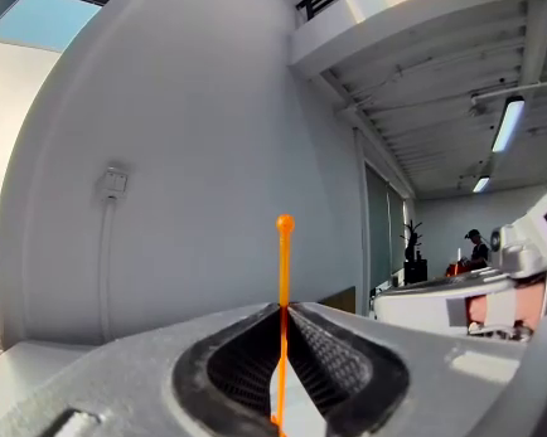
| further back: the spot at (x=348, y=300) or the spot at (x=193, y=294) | the spot at (x=348, y=300) |
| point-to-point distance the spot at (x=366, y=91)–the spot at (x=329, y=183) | 1.13 meters |
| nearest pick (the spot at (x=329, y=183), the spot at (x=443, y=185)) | the spot at (x=329, y=183) |
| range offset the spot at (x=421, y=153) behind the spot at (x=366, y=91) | 0.93 meters |
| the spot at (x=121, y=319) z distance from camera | 0.48 meters |
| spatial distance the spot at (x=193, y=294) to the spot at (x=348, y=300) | 1.21 meters |
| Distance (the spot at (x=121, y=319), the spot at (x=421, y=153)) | 3.75 meters |
